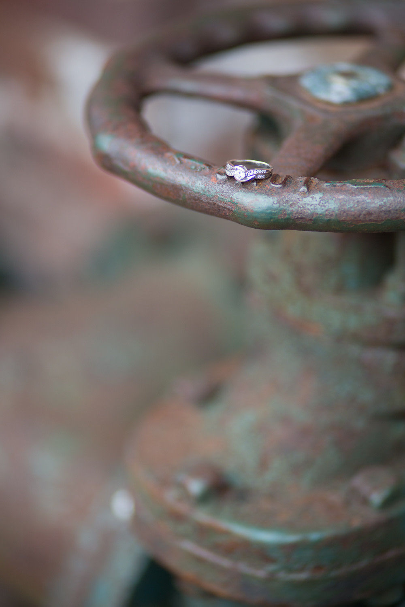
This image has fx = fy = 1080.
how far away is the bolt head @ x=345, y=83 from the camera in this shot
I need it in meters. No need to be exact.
0.53 m
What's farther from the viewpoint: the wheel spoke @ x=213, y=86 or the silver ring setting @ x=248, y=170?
the wheel spoke
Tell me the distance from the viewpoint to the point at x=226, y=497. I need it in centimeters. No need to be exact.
55 cm
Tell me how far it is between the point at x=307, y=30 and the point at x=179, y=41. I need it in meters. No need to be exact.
0.08 m
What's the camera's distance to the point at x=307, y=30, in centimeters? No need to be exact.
63 cm
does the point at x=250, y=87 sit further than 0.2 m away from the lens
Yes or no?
yes
